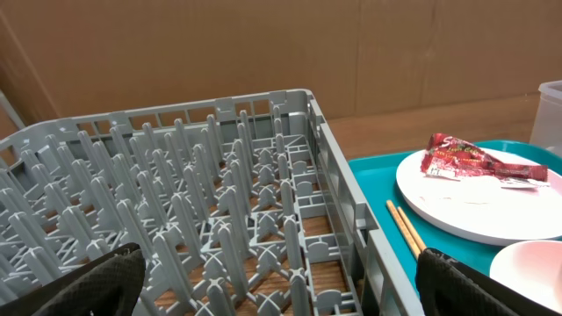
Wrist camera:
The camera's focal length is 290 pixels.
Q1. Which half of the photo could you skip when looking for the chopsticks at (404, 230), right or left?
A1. Left.

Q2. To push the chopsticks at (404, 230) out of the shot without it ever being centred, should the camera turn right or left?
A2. Left.

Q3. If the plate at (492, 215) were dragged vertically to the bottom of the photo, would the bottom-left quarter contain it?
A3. No.

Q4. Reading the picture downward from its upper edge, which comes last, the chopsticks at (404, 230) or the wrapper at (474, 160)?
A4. The chopsticks.

